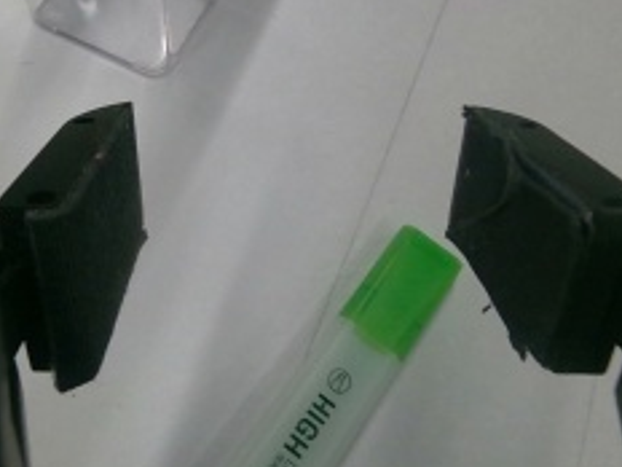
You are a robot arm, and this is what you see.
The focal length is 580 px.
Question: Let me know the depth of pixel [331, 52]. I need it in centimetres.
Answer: About 22.8 cm

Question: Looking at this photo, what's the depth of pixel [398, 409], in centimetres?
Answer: About 19.1 cm

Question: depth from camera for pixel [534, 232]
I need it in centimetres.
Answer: About 9.3 cm

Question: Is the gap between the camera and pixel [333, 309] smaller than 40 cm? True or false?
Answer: True

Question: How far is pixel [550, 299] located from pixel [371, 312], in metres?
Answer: About 0.098 m

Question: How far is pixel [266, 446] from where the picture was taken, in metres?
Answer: About 0.170 m

